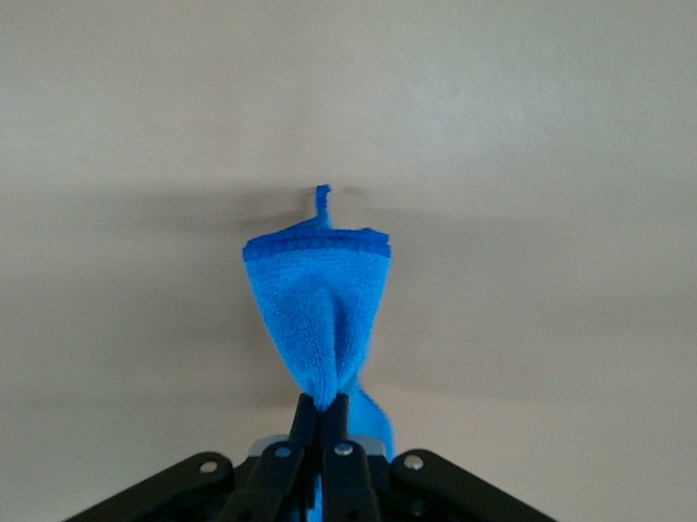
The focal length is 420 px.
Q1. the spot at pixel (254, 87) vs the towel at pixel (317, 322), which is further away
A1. spot at pixel (254, 87)

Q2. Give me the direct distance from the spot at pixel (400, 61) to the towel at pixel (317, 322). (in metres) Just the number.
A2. 0.207

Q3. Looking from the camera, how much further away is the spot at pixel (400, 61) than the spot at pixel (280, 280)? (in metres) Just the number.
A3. 0.126

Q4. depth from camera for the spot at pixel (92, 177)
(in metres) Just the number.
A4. 0.299

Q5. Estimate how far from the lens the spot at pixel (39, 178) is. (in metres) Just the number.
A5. 0.300

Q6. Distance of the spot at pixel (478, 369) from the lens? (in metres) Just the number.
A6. 0.329

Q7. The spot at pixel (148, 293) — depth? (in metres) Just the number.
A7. 0.319

